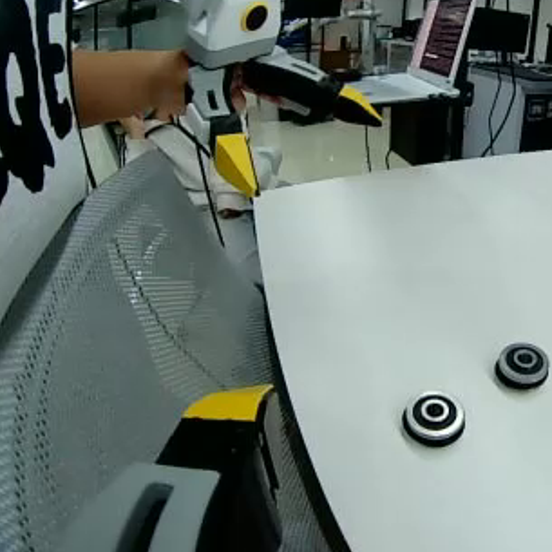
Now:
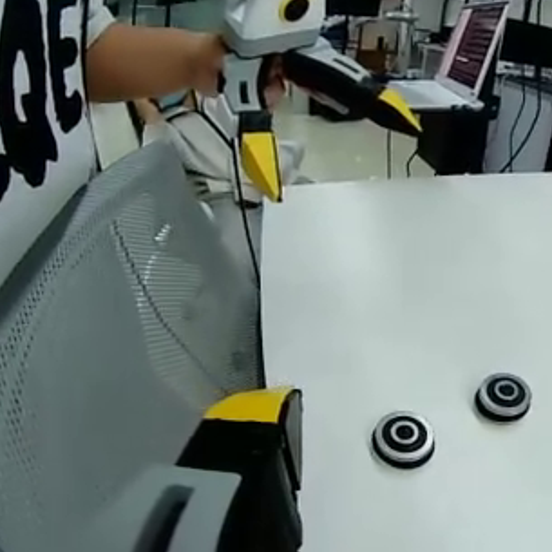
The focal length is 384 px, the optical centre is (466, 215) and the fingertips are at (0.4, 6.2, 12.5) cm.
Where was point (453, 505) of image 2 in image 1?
[483, 481]
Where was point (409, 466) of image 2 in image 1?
[441, 443]
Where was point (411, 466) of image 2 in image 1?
[442, 443]
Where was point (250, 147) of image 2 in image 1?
[225, 148]
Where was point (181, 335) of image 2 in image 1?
[188, 347]
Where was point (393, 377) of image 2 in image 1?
[405, 360]
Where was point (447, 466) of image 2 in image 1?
[476, 440]
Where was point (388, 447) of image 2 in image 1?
[419, 427]
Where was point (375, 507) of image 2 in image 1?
[410, 488]
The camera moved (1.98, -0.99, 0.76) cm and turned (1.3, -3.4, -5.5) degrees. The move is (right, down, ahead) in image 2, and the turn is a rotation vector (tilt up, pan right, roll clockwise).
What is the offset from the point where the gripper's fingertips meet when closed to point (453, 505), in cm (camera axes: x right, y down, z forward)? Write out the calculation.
Same point in image 1: (483, 481)
Lens distortion: too large to triangulate
Depth ≈ 20.2 cm
Right of the camera ≈ -0.9 cm
Down from the camera ≈ 19.3 cm
From the fingertips = (right, down, depth) - fingertips = (-0.9, 19.3, 20.2) - (0.4, 6.2, 12.5) = (-1.3, 13.1, 7.7) cm
Between the fingers? no
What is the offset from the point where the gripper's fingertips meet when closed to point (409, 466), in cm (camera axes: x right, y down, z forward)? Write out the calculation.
Same point in image 1: (441, 443)
Lens distortion: too large to triangulate
Depth ≈ 22.1 cm
Right of the camera ≈ -3.9 cm
Down from the camera ≈ 17.2 cm
From the fingertips = (right, down, depth) - fingertips = (-3.9, 17.2, 22.1) - (0.4, 6.2, 12.5) = (-4.3, 11.0, 9.6) cm
Between the fingers? no
